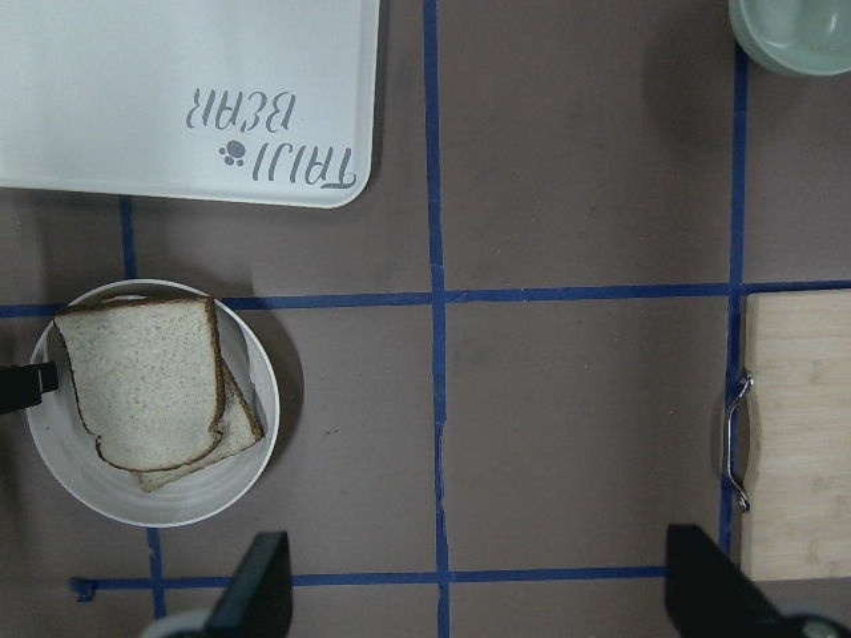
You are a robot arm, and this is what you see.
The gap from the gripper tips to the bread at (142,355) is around 14.8 inches.
